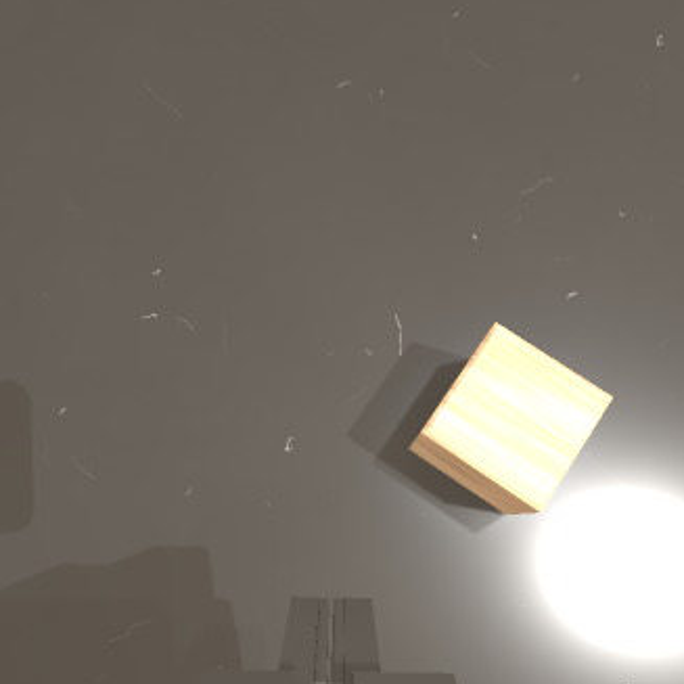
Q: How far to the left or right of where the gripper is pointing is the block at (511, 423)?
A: 5.2 centimeters right.
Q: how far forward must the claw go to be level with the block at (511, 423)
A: About 5.6 centimeters.
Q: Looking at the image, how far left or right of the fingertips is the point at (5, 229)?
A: 12.5 centimeters left.
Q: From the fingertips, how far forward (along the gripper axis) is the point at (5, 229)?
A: About 12.6 centimeters.
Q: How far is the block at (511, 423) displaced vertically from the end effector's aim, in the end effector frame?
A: 3.7 centimeters up.
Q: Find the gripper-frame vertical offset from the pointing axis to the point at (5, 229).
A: 10.1 centimeters up.
